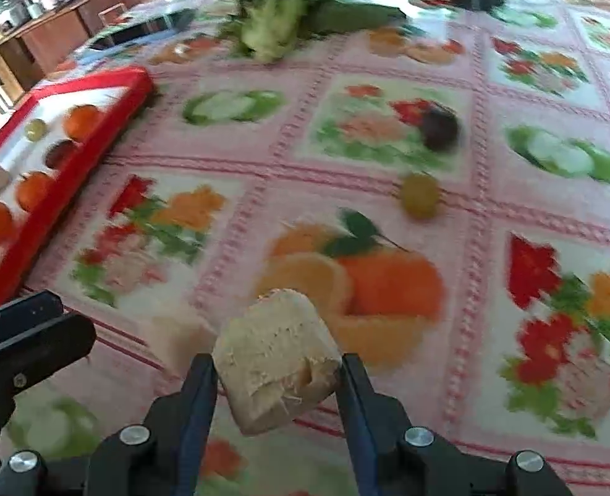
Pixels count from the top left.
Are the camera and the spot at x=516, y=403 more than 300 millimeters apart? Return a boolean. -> False
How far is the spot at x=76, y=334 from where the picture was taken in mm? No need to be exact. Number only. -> 121
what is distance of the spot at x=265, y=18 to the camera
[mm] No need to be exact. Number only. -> 291
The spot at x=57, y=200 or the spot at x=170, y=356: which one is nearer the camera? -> spot at x=170, y=356
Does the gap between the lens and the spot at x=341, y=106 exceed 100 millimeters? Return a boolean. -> True
